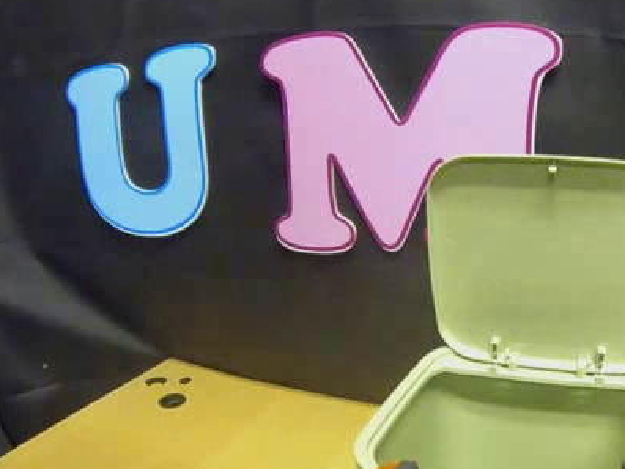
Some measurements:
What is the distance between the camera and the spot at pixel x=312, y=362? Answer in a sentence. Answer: It's about 75.2 cm away.
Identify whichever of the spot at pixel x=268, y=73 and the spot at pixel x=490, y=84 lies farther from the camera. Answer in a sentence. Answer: The farther one is the spot at pixel x=268, y=73.
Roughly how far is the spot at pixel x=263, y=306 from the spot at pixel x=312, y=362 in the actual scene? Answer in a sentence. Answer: That's roughly 12.0 cm.
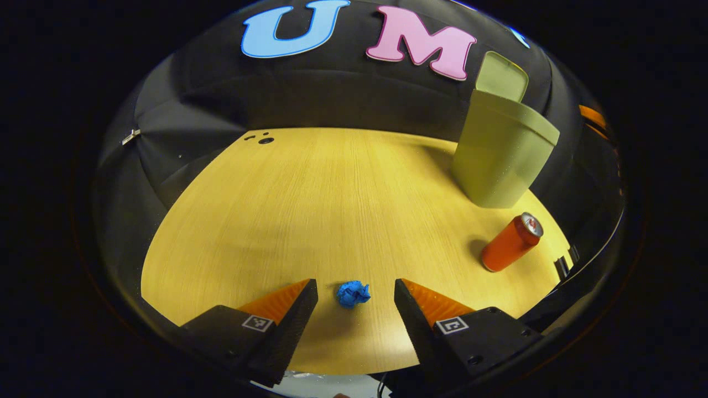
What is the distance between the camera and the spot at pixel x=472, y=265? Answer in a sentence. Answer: It's about 23.0 cm away.
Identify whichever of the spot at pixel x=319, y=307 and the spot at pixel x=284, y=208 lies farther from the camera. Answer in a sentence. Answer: The farther one is the spot at pixel x=284, y=208.
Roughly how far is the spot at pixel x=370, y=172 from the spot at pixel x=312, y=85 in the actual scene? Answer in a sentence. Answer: That's roughly 37.7 cm.
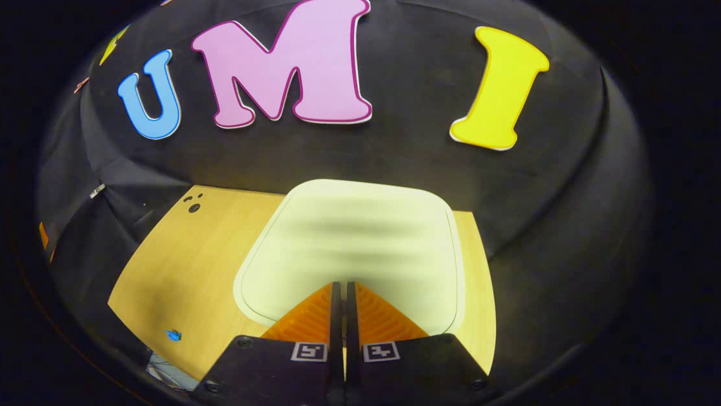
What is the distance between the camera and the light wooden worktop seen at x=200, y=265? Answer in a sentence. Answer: It's about 40.5 cm away.
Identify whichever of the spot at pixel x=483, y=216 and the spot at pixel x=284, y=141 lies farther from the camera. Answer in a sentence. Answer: The farther one is the spot at pixel x=483, y=216.
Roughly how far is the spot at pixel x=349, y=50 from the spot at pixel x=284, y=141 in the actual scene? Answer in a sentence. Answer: That's roughly 25.8 cm.
